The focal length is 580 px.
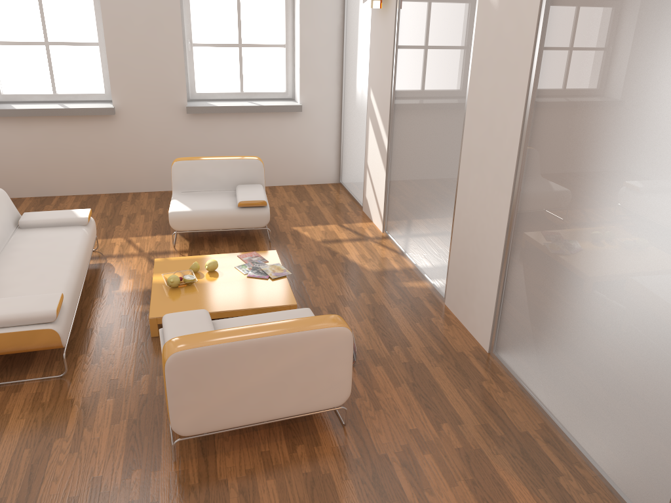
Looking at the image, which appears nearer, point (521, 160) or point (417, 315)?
point (521, 160)

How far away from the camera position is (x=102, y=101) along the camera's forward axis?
6.74 metres

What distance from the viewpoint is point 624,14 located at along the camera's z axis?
247 cm

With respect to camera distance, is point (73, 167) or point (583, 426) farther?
point (73, 167)

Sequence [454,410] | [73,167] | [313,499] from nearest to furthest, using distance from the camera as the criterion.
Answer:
[313,499] → [454,410] → [73,167]

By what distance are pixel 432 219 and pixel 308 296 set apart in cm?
116

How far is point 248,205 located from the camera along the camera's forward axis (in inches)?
210

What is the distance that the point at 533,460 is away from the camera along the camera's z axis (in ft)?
9.62

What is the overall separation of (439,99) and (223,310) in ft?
7.24

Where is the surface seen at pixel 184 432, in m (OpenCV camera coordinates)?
(-0.72, 0.86, 2.77)

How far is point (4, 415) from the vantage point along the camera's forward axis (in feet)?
10.3

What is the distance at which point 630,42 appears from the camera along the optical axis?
245 cm

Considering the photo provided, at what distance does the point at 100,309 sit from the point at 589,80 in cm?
351

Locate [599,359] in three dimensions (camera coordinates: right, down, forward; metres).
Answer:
(1.27, 0.52, 2.79)

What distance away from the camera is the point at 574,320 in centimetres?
296

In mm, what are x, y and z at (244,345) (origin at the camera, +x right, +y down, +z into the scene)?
(-424, 436, 2692)

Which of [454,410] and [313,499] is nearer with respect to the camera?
[313,499]

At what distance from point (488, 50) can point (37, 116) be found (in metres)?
5.02

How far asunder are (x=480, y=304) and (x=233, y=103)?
422 centimetres

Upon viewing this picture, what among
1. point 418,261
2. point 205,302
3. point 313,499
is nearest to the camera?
point 313,499

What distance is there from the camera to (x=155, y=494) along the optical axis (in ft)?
8.78

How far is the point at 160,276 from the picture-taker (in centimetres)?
445

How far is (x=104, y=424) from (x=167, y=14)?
4.72m
